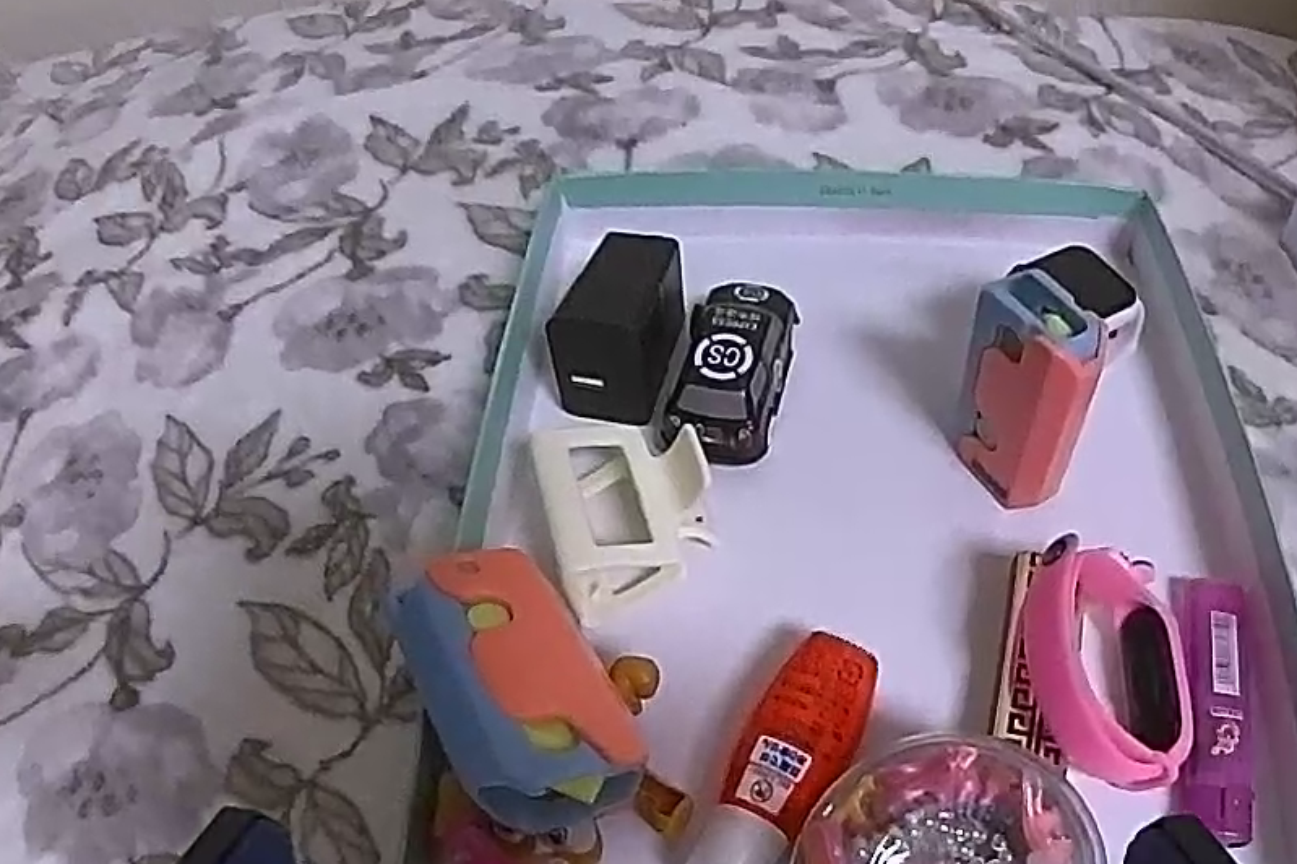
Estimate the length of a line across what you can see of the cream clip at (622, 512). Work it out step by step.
True size ≈ 4.4 cm
Edge pixels: (547, 530), (703, 494)
Size in the image = √((703 - 547)² + (530 - 494)²) = 160 px
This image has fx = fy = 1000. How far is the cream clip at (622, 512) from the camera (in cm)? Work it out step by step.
Depth = focal length × true size / size in the image = 1000 × 4.4 / 160 = 27.5 cm
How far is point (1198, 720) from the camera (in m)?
0.243
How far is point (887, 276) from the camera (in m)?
0.361
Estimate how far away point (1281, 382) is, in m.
0.328
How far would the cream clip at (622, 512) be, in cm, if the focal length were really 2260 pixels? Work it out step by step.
Depth = focal length × true size / size in the image = 2260 × 4.4 / 160 = 62.1 cm
